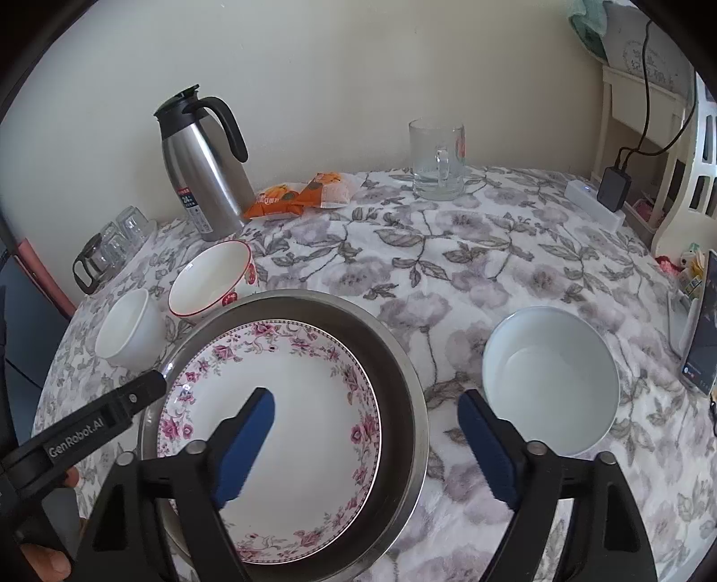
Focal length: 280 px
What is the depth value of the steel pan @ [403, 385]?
Depth: 16.0cm.
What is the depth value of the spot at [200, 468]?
Depth: 6.0cm.
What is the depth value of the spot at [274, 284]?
Depth: 32.2cm.
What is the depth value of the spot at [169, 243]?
Depth: 47.4cm.
